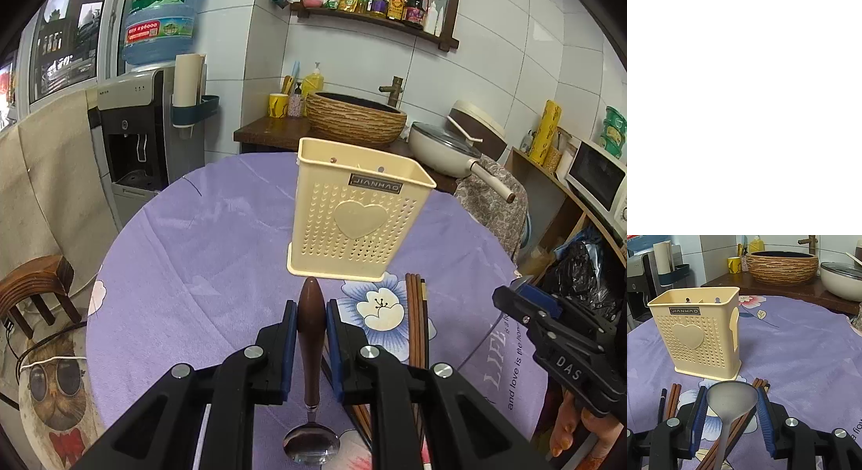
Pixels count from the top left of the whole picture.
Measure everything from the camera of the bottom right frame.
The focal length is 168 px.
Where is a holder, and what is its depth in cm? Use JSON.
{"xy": [699, 337], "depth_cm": 25.4}
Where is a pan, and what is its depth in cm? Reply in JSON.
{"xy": [851, 283], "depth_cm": 48.0}
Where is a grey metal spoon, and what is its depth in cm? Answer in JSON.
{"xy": [731, 397], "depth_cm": 11.0}
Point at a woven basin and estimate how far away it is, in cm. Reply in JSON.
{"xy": [782, 265], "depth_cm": 63.1}
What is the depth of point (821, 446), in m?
0.06
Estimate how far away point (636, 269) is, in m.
0.69
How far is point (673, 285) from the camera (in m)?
0.81
